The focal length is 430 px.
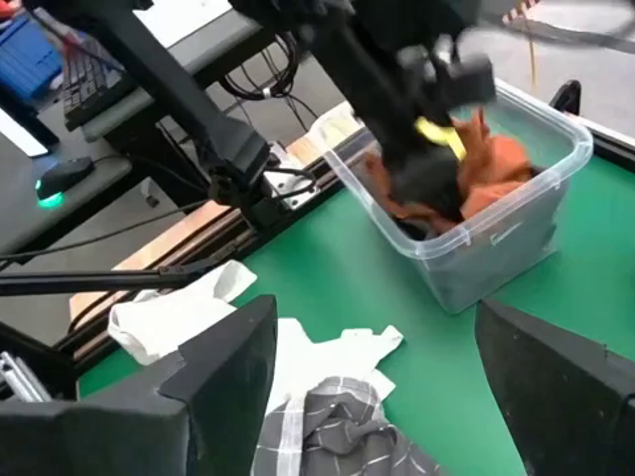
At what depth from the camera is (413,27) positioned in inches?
11.77

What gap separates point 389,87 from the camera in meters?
0.343

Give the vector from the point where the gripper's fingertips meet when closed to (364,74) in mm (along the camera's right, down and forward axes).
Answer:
(22, -148, 230)

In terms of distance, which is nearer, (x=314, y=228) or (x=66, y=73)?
(x=314, y=228)

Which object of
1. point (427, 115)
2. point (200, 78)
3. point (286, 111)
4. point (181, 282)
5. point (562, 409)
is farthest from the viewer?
point (286, 111)

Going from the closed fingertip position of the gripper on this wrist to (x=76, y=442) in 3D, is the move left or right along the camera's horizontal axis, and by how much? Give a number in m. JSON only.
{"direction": "left", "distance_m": 0.036}

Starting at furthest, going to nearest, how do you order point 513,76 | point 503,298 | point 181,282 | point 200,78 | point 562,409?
point 513,76, point 200,78, point 181,282, point 503,298, point 562,409

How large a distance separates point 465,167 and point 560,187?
82 millimetres

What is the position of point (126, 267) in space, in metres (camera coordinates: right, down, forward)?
(-0.317, 0.050, 0.726)

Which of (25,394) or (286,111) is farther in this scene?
(286,111)

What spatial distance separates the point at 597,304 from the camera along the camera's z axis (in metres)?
0.400

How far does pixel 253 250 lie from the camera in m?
0.630

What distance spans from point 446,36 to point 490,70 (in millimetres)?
67

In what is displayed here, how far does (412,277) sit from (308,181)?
0.763ft

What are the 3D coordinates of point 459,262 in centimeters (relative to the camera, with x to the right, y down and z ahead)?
(12.6, 2.2, 37.5)

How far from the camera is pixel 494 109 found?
430 millimetres

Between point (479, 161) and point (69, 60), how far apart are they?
1007mm

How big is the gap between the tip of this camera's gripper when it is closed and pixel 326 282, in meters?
0.437

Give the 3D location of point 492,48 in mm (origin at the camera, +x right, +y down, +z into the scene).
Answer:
(899, -974, 2151)

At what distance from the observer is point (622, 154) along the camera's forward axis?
1.544 ft

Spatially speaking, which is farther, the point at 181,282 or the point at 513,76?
the point at 513,76

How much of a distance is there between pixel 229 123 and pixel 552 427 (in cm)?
52.1

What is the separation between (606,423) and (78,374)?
682mm

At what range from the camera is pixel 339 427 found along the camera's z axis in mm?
399

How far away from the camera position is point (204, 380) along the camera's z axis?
64 mm

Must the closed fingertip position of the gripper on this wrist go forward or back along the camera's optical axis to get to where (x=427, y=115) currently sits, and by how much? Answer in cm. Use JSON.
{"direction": "forward", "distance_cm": 24.7}

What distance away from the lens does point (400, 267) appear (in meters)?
0.515
